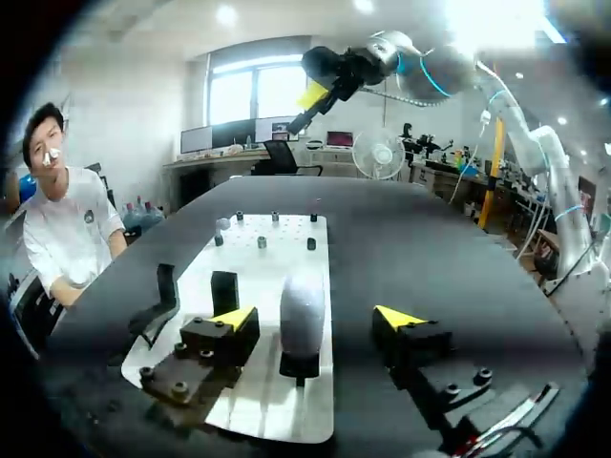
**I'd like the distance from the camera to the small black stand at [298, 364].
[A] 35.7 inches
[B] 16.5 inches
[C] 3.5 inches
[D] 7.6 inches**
[C] 3.5 inches

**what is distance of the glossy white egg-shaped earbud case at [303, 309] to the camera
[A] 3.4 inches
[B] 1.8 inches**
[A] 3.4 inches

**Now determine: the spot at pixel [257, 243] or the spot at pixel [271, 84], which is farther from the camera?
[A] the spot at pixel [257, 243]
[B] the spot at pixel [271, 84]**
[B] the spot at pixel [271, 84]

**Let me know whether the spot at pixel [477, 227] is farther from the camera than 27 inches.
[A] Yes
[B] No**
[B] No

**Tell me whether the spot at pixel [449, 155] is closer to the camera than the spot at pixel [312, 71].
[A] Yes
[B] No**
[B] No

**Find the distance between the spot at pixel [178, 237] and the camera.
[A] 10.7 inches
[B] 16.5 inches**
[A] 10.7 inches

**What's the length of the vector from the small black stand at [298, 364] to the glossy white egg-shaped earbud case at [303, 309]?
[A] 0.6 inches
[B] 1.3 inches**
[B] 1.3 inches

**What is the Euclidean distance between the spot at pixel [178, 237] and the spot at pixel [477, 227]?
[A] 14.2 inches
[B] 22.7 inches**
[B] 22.7 inches

